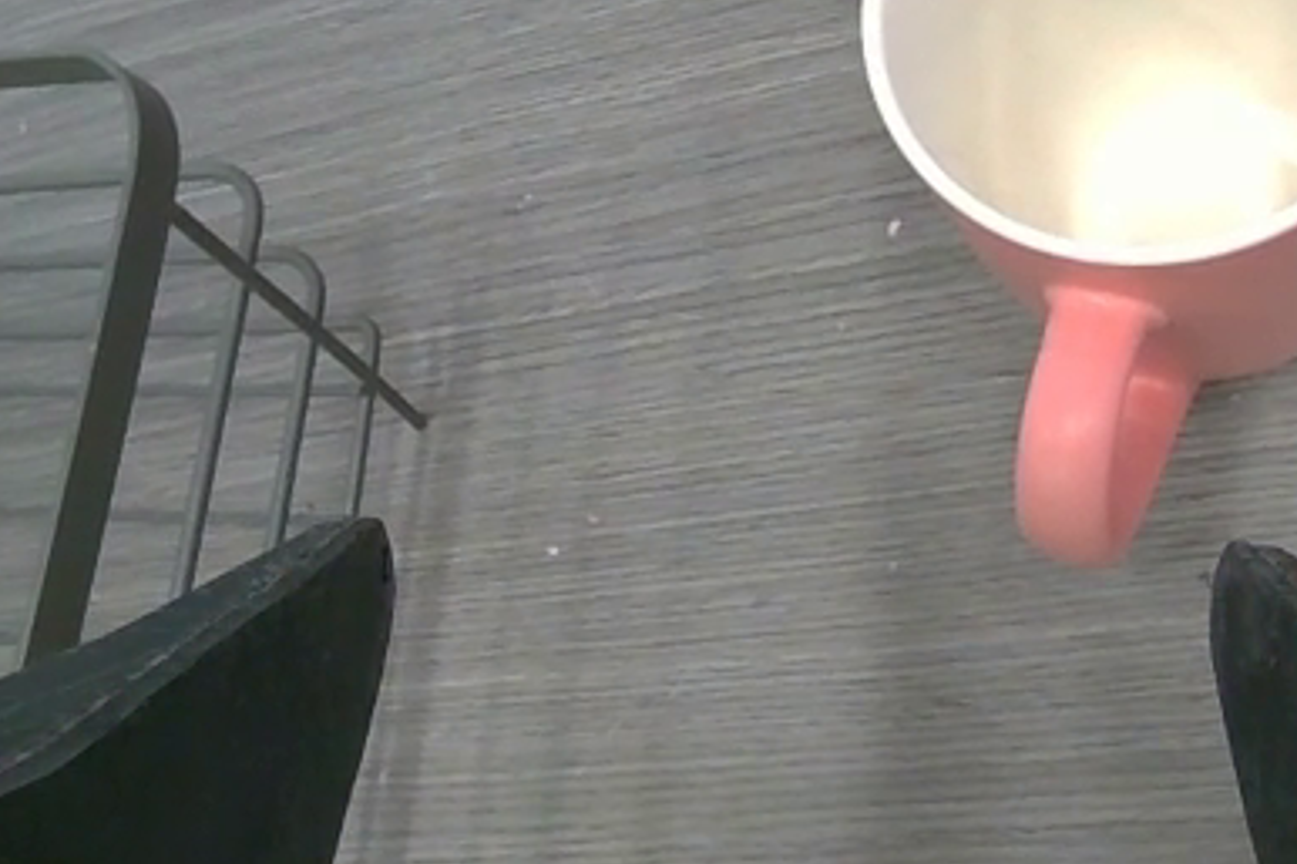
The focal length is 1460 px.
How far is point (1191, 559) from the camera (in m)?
0.28
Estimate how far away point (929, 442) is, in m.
0.30
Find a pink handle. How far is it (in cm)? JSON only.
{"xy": [1110, 391], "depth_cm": 19.8}
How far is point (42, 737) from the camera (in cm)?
9.0
